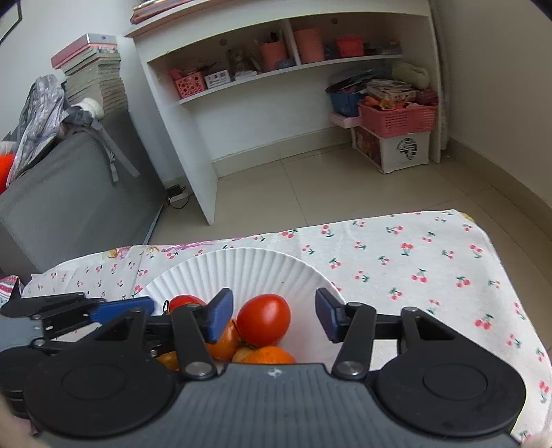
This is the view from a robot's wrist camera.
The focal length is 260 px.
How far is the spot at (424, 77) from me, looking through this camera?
About 694 mm
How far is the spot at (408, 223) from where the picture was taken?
About 253 mm
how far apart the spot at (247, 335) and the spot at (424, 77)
About 1014 mm
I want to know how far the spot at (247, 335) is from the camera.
About 167 mm
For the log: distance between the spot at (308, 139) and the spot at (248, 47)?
About 535 mm
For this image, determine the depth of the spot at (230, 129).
About 1125 mm
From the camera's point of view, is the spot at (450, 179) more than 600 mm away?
Yes
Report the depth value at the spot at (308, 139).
About 1192 mm
